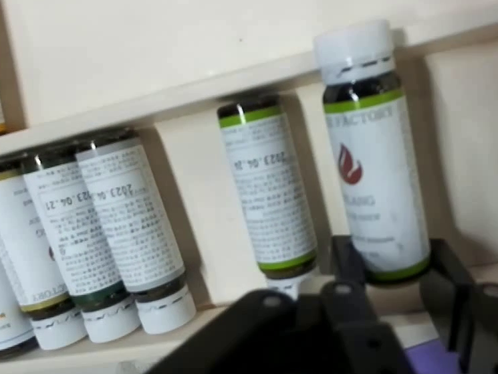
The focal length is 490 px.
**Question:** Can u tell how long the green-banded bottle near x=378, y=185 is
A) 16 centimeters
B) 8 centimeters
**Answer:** B) 8 centimeters

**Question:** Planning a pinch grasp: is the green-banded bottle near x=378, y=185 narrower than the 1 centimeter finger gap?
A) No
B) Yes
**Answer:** A) No

